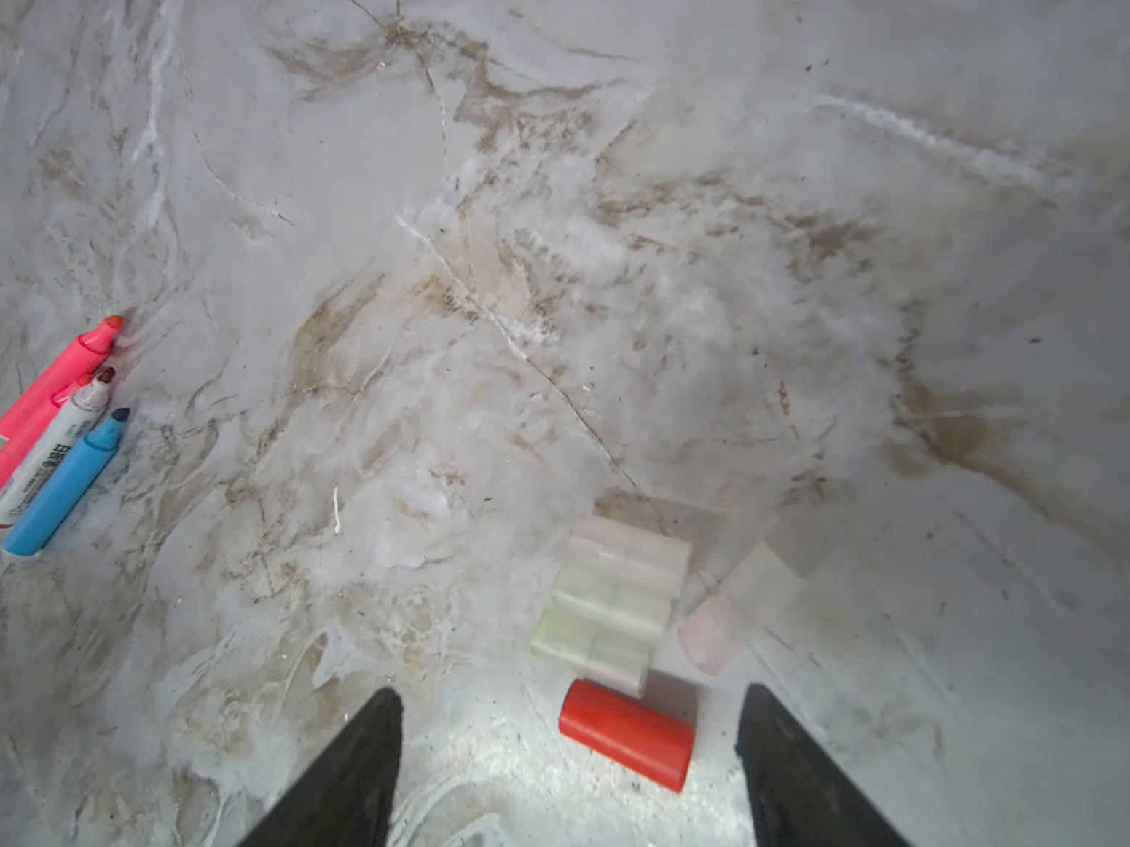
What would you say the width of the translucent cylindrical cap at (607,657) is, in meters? Somewhere near 0.016 m.
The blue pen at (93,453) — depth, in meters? Roughly 0.260 m from the viewpoint.
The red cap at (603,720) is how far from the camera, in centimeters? 14.4 cm.
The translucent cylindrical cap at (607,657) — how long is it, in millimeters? That's around 39 mm.
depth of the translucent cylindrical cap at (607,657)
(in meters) It's roughly 0.149 m from the lens.
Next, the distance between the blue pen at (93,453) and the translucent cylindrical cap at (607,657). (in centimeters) I get 29.3 cm.
